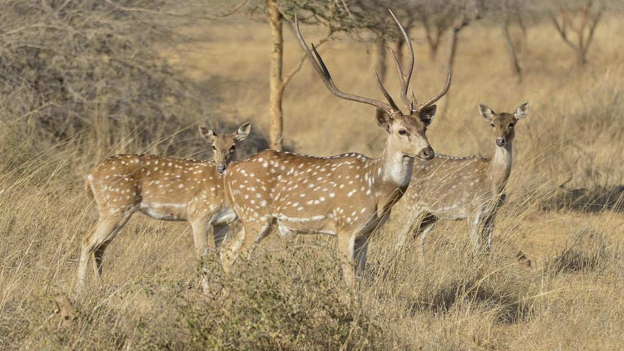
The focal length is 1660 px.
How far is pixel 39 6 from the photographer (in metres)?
20.3

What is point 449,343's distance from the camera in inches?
421

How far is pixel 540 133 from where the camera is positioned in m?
23.1

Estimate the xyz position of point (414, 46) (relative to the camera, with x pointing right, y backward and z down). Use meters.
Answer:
(4.23, -68.23, -5.30)

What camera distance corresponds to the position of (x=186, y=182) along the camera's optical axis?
1472 centimetres

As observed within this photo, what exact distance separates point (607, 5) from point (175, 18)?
36611 mm

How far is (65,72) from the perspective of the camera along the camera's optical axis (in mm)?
20607

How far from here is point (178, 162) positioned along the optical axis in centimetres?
1510

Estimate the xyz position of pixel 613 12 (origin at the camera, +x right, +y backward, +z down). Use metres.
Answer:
(11.08, -61.06, -6.00)

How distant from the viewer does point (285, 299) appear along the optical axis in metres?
9.75

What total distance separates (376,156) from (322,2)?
5.44 meters

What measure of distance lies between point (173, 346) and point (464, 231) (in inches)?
268

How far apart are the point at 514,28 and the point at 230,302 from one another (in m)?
61.1

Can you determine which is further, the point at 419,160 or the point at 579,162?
the point at 579,162

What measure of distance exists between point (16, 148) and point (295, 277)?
23.7 ft

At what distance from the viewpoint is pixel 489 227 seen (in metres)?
14.8

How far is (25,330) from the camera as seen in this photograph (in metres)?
10.2

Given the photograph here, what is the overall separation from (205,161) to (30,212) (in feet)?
6.17

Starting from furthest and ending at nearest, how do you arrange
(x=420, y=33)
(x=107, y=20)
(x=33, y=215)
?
(x=420, y=33)
(x=107, y=20)
(x=33, y=215)

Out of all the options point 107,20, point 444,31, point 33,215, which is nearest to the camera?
point 33,215

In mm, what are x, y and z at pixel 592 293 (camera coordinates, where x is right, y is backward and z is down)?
(2168, -12810, 909)

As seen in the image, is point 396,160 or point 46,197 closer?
point 396,160

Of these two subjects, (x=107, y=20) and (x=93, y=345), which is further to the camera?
(x=107, y=20)
